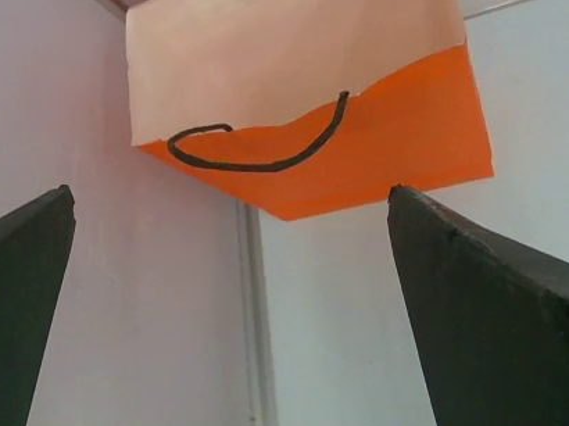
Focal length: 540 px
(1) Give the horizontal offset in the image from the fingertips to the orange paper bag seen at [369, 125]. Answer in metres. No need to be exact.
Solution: Right: 0.08 m.
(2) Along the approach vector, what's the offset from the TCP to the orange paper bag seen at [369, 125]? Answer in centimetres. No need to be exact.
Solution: Approx. 13 cm.
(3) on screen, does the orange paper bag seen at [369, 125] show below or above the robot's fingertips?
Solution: Above.
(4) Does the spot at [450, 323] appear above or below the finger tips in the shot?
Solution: Below.
